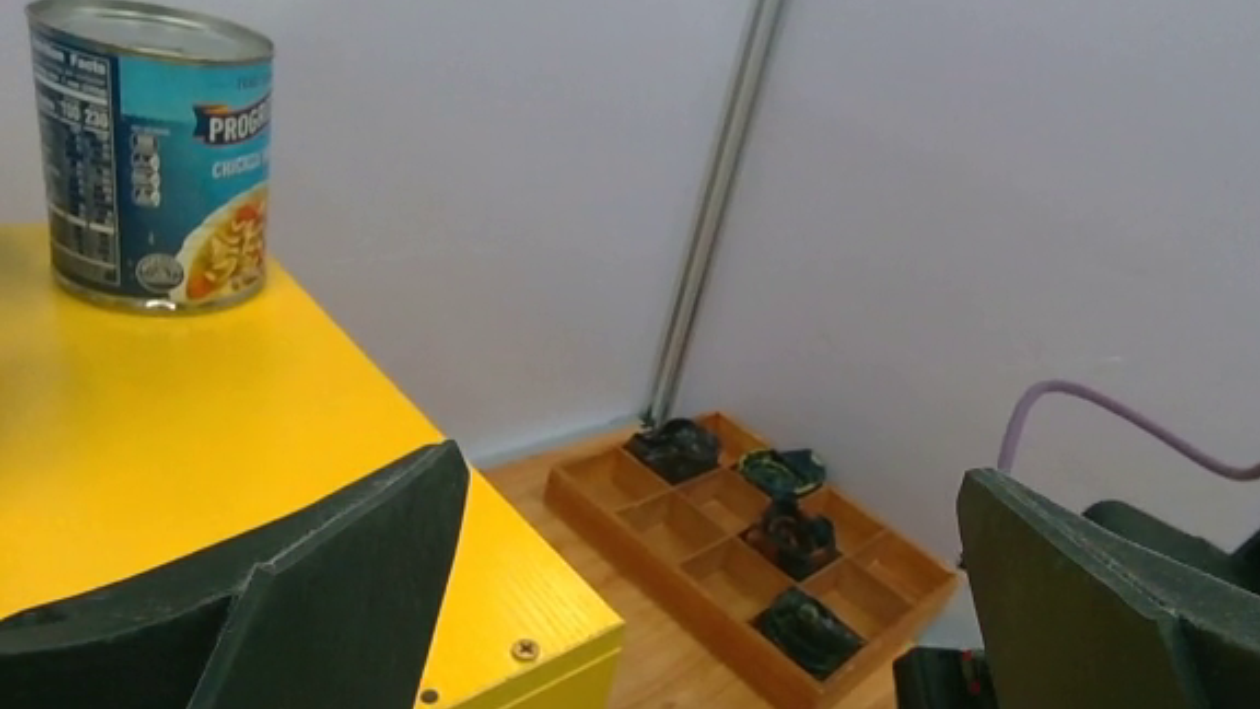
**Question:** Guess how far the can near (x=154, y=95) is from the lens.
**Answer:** It's roughly 323 mm from the lens.

